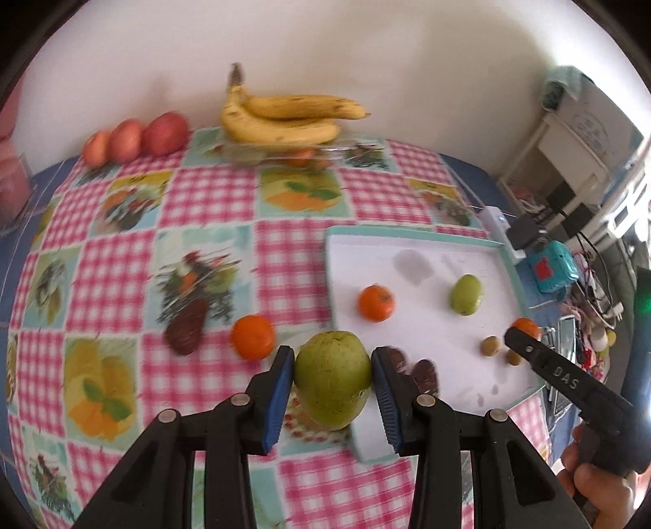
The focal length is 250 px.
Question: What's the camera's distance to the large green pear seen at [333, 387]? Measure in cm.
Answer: The depth is 10.4 cm.

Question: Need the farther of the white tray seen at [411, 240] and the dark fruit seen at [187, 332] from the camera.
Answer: It would be the white tray.

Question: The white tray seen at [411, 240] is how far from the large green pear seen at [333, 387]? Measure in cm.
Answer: I get 23.3 cm.

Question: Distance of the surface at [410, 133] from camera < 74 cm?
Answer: yes

